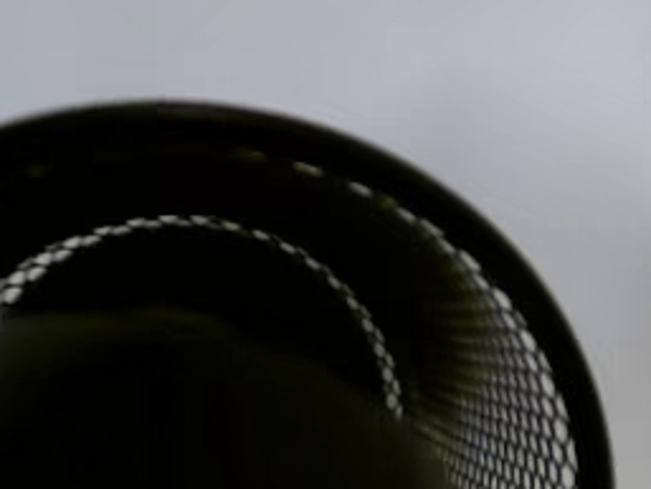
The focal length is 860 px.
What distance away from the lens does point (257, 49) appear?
200 mm

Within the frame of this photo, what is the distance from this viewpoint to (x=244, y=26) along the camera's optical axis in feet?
0.66

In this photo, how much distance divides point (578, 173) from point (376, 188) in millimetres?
130

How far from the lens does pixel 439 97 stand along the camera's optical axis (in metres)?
0.21

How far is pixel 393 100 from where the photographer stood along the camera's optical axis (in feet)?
0.67

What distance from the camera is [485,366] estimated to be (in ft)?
0.41

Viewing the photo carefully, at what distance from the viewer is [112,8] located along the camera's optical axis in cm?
19.6

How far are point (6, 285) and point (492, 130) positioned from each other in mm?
108

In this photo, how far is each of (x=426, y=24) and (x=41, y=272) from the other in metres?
0.10

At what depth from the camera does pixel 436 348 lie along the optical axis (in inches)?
6.14

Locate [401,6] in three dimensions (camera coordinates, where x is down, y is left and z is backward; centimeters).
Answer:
(-5.4, -1.8, -20.7)

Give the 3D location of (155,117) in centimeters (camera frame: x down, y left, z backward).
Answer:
(-1.2, 1.6, -9.2)

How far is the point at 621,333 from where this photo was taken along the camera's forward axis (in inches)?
8.29

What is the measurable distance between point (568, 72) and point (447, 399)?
0.10 meters

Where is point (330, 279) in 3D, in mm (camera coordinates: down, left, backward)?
(8, -1, -189)

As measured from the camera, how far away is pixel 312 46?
0.665ft

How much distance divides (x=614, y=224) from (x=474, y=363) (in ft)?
0.32
